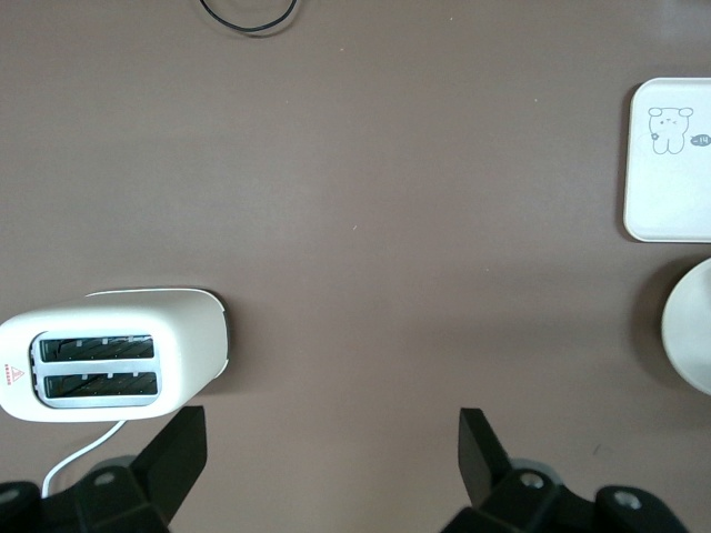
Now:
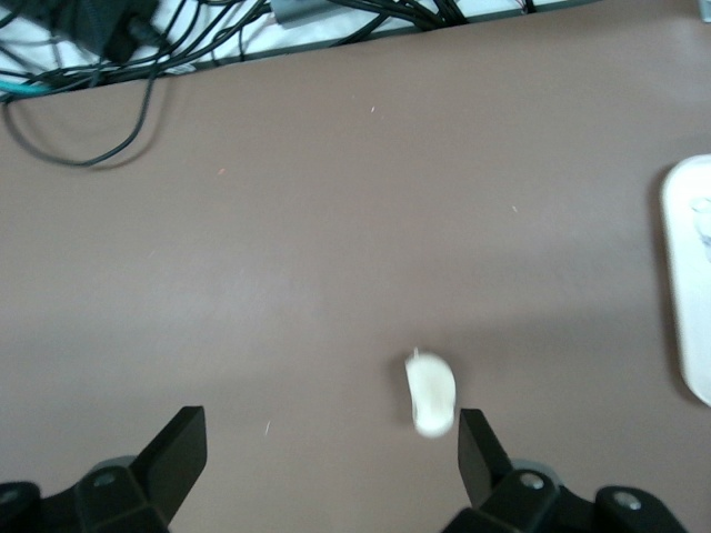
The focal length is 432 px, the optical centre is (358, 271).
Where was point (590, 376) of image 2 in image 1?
[566, 216]
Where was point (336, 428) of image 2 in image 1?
[399, 231]
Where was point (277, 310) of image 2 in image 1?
[369, 150]
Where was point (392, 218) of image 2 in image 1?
[454, 96]
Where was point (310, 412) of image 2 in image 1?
[384, 220]
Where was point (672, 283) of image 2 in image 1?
[628, 161]
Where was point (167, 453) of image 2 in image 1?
on the gripper
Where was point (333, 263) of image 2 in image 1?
[411, 122]
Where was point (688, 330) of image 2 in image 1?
[631, 191]
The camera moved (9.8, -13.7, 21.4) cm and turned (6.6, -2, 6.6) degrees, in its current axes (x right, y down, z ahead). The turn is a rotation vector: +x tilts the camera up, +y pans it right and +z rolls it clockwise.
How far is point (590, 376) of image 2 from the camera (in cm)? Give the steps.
Same point in image 1: (566, 216)
Lens distortion: small
Corrected for the turn = (566, 216) rotated by (-6.6, 2, -6.6) degrees = (577, 241)
Shift in y = 241 − 376 = -135 px
Pixels from centre = 241 − 271 = -30 px
Depth = (focal length × move down − pixels from centre × move ahead) ÷ shift = (432 × (-13.7) − (-30) × 21.4) ÷ (-135) = (-5918.4 − (-642)) ÷ (-135) = -5276.4 ÷ (-135) = 39.1 cm
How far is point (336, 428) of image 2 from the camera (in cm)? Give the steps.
Same point in image 1: (399, 231)
Lens distortion: small
Corrected for the turn = (399, 231) rotated by (-6.6, 2, -6.6) degrees = (412, 275)
Shift in y = 275 − 428 = -153 px
Pixels from centre = 275 − 271 = 4 px
Depth = (focal length × move down − pixels from centre × move ahead) ÷ shift = (432 × (-13.7) − 4 × 21.4) ÷ (-153) = (-5918.4 − 85.6) ÷ (-153) = -6004 ÷ (-153) = 39.2 cm
